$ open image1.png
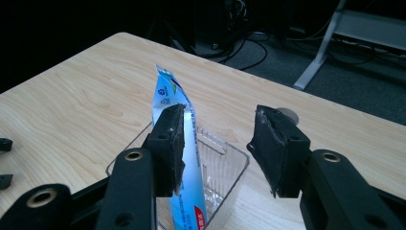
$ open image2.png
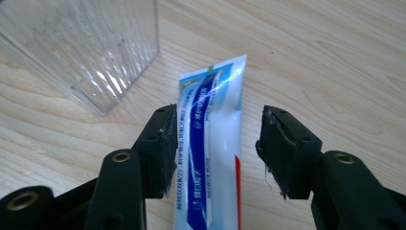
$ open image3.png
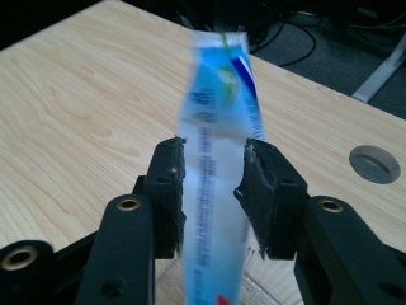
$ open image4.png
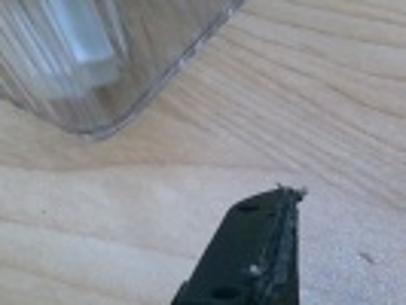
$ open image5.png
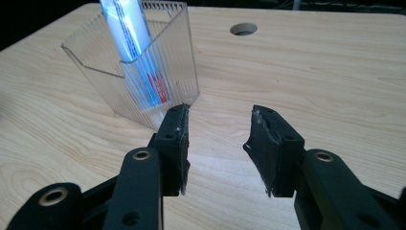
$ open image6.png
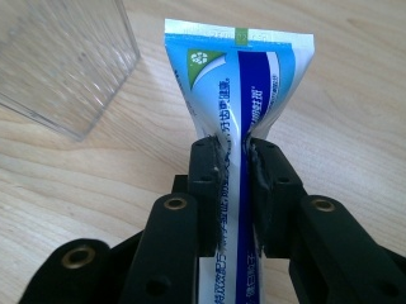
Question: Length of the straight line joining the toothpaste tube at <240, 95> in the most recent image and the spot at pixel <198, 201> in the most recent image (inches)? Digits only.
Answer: 1.6

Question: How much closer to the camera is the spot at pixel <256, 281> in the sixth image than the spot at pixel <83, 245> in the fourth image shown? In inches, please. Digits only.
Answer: 1.3

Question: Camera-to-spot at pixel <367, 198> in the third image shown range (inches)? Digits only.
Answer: 10.8

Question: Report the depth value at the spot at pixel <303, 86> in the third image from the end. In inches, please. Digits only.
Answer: 5.6

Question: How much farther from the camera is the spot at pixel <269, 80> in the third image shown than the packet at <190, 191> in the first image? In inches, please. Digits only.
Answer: 8.1

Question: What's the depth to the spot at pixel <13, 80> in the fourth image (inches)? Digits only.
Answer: 5.5

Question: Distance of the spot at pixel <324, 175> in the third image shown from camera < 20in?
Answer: yes

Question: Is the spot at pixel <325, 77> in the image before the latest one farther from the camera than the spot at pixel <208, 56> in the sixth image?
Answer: yes

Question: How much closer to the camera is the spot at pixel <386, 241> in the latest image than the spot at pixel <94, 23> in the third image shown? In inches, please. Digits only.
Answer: 12.8

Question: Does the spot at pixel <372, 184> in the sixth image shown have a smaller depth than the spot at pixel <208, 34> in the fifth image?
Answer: yes

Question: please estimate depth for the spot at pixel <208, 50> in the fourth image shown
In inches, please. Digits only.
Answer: 6.0

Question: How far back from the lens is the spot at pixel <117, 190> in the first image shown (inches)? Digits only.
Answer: 2.2

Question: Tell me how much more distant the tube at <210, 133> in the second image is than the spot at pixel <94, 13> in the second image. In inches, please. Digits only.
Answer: 1.6

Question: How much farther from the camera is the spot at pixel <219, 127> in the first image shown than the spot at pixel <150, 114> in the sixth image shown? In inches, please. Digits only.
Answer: 6.7

